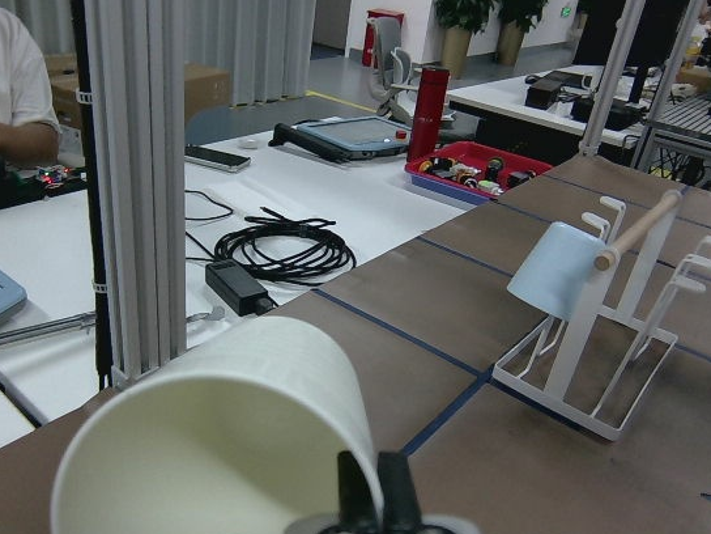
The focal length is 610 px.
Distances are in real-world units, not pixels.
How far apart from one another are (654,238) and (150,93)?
1.873 feet

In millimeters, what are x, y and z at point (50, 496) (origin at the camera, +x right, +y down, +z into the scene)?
(-229, 172, 444)

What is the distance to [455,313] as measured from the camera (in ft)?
2.464

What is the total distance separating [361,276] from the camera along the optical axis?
803mm

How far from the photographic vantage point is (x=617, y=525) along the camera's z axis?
49.2 cm

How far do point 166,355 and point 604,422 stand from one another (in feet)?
1.403

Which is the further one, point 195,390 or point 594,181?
point 594,181

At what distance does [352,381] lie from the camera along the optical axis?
18.0cm

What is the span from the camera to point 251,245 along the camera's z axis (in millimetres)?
1004

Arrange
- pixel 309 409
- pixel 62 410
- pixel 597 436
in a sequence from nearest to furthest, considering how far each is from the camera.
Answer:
1. pixel 309 409
2. pixel 597 436
3. pixel 62 410

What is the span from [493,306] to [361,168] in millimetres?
704

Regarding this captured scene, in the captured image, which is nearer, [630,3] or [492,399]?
[492,399]

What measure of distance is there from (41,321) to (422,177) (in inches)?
32.73

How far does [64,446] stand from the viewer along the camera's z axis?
48.5 cm

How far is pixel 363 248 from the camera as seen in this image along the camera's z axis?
41.11 inches

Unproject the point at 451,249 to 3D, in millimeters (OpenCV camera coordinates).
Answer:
(143, -26, 914)

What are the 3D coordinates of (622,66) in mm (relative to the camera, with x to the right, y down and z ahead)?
(567, -426, 1311)

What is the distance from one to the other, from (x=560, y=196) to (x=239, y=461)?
107.9 cm

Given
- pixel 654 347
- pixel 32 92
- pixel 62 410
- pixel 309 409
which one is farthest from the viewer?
pixel 32 92

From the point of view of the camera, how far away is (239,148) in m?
1.427

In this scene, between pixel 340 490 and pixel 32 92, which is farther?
pixel 32 92

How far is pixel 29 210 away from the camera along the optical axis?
1026 millimetres

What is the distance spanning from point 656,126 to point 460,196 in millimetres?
900
